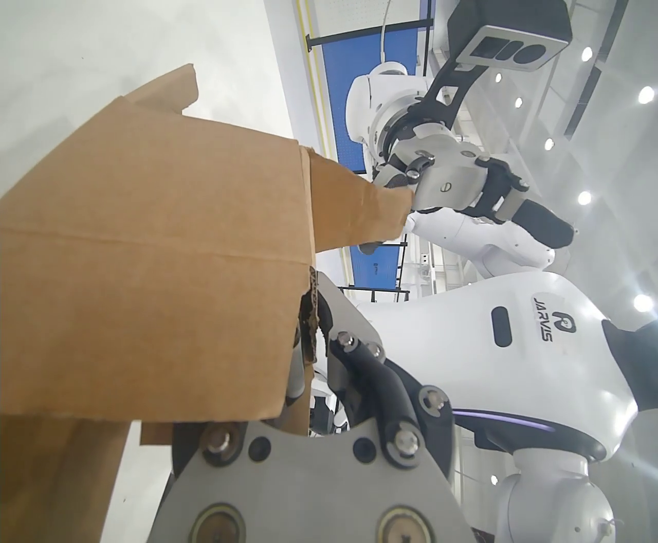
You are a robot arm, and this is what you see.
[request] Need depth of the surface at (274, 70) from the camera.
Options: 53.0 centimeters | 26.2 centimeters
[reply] 53.0 centimeters
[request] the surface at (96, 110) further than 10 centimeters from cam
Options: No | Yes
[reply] Yes
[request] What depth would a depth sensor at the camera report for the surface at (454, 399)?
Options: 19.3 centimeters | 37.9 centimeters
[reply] 37.9 centimeters
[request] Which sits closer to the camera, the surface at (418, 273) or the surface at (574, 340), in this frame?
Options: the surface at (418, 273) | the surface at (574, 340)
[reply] the surface at (574, 340)
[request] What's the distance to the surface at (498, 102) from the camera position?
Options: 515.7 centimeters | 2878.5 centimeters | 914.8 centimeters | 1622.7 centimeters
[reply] 515.7 centimeters
